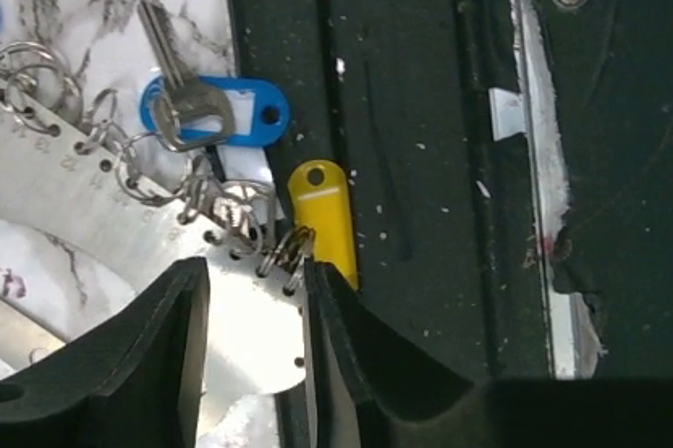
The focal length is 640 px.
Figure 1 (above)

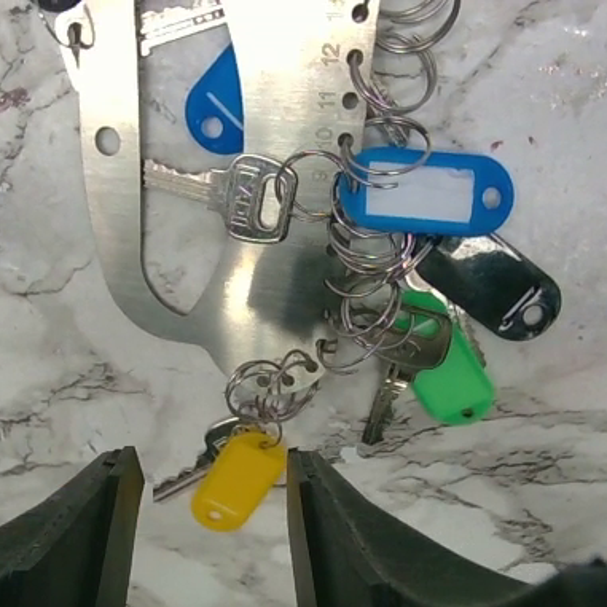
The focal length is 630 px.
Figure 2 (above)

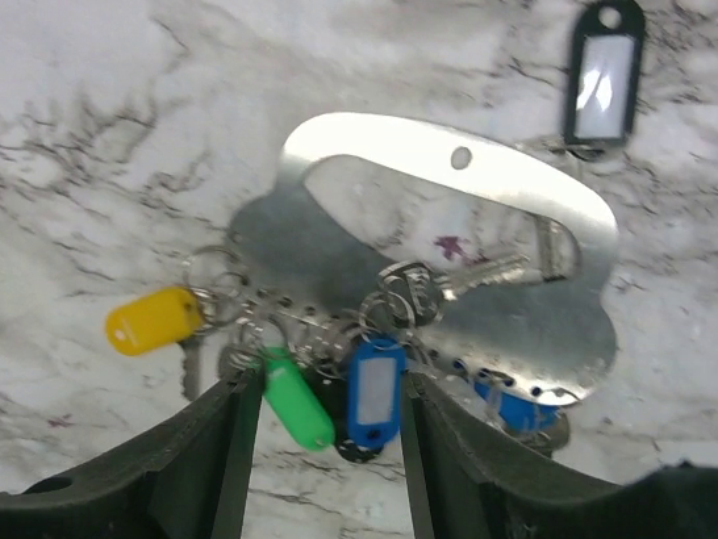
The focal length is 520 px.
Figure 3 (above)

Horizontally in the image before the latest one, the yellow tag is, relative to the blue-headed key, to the left.
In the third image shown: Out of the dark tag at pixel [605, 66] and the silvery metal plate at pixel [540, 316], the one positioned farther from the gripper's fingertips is the dark tag.
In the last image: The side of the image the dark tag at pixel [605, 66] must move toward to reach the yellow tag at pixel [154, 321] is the left.
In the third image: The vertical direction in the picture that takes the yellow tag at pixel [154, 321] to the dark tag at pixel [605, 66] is up.
